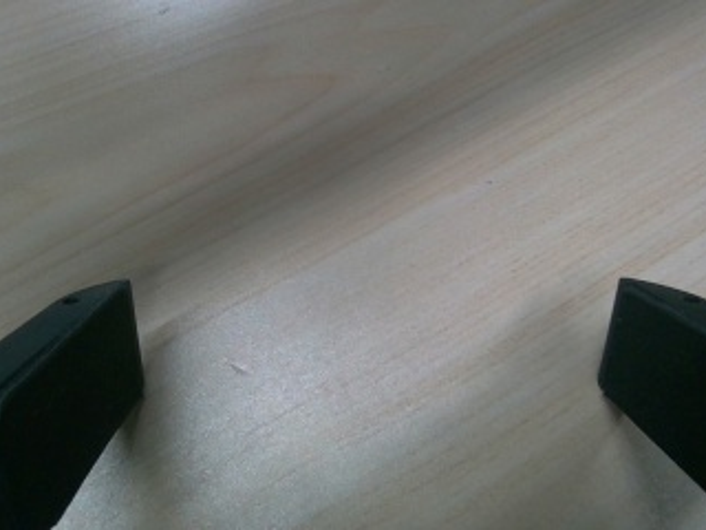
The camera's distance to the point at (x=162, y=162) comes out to 0.140 m.
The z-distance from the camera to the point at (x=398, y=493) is 0.107 m.
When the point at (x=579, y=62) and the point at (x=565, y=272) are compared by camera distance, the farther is the point at (x=579, y=62).
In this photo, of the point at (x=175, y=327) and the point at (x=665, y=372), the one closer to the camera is the point at (x=665, y=372).
